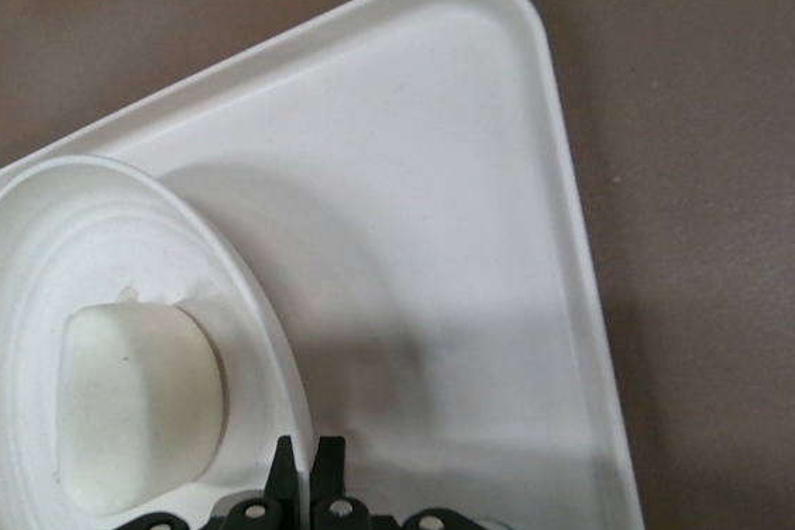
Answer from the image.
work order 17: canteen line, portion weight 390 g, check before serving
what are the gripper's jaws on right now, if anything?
the jaws are at the rim of a white bowl, one on each side of it.
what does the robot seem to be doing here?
it seems to be picking up or setting down a bowl with a white bun-like thing in it, over a tray.
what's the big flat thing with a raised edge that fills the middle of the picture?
a white tray
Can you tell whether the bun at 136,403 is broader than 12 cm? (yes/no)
no
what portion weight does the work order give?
the work order gives a portion weight of 390 g.
